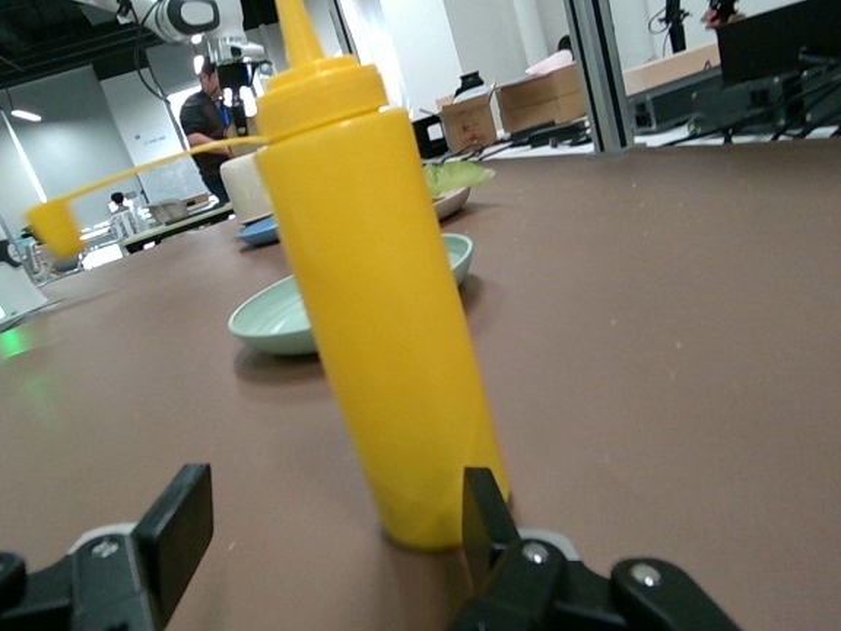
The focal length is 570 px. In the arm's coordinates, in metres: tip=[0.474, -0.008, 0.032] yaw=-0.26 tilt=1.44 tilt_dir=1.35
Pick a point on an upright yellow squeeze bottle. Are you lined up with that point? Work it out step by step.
Upright yellow squeeze bottle: at (374, 324)
Going straight down, the gripper lands at: (380, 588)
Error right in the picture ≈ 0.025 m
Error up in the picture ≈ 0.009 m
Picture right, in the arm's axes = (cos(yaw), sin(yaw)) = (cos(-0.26), sin(-0.26)) = (0.966, -0.257)
Picture up, in the arm's axes = (-sin(yaw), cos(yaw)) = (0.257, 0.966)
Move = error right × picture right + error up × picture up = 0.025 × (0.966, -0.257) + 0.009 × (0.257, 0.966) = (0.026, 0.002) m
Target = tip + move = (0.474, -0.008) + (0.026, 0.002) = (0.500, -0.006) m
Length of the move = √(0.026² + 0.002²) = 0.026 m
Lined up (within 0.02 m)? 0.026 ≥ 0.02, so no
